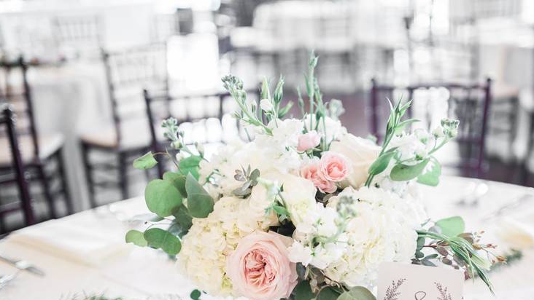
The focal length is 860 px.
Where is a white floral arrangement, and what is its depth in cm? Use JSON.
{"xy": [307, 211], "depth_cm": 87.9}
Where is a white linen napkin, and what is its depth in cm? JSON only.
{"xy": [72, 241], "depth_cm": 132.3}
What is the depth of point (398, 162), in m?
0.959
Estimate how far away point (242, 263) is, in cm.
91.0
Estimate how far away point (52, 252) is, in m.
1.315
